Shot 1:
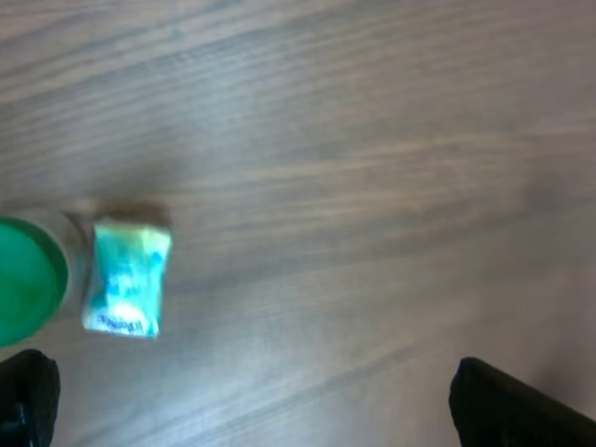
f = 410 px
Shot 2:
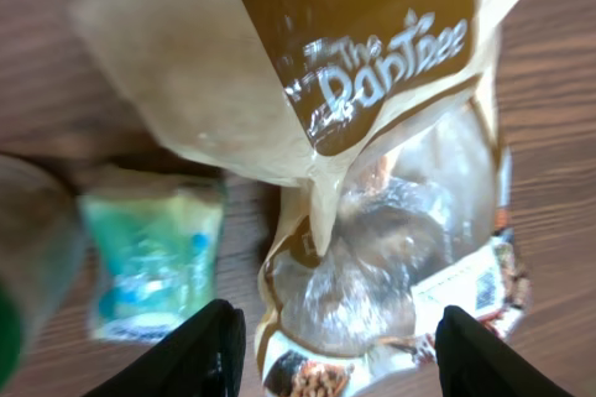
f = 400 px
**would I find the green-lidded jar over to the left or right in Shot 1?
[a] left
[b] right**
[a] left

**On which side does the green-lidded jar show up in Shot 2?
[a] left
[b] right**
[a] left

